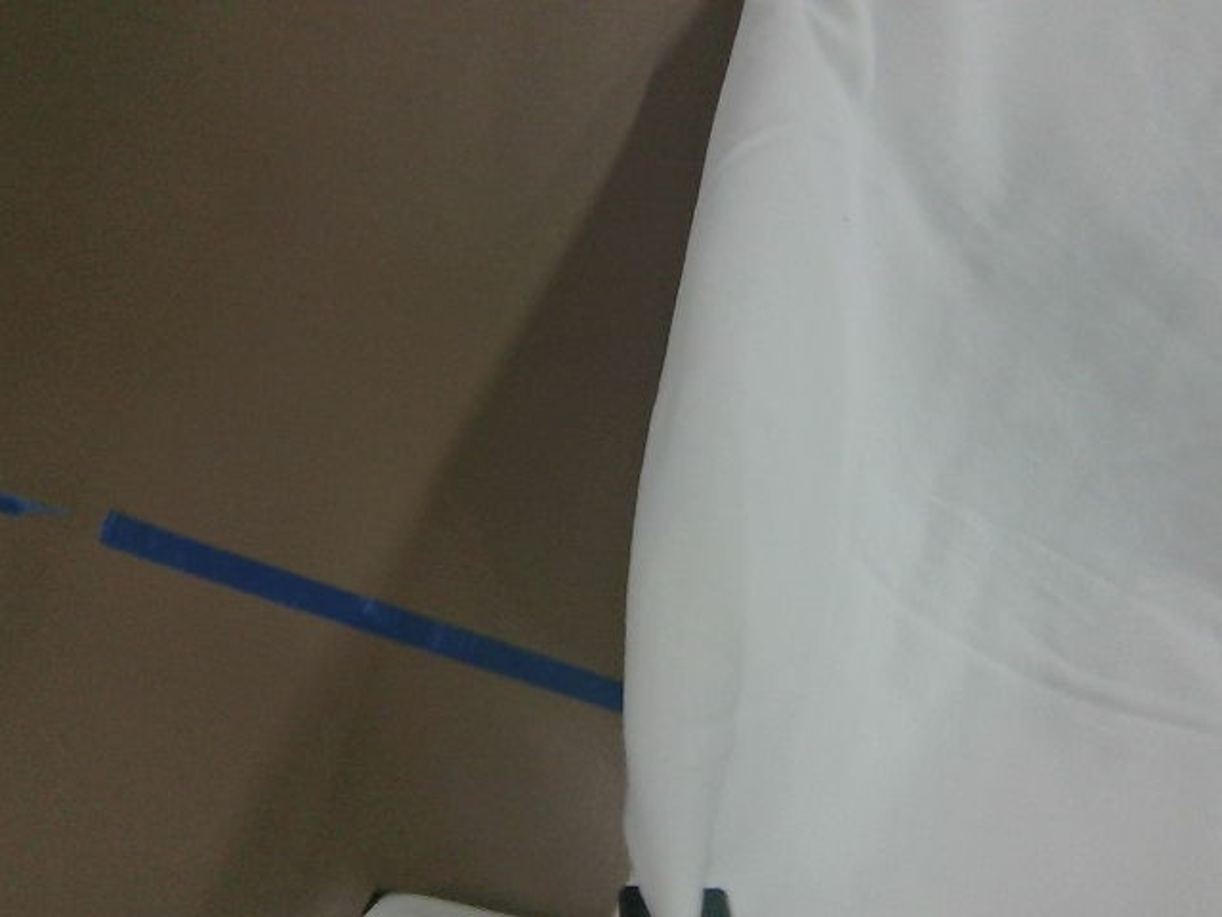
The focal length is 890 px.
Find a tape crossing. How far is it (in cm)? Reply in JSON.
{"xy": [134, 535], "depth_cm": 24.6}
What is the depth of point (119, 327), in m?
0.24
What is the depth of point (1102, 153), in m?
0.28
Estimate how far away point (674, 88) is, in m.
0.26
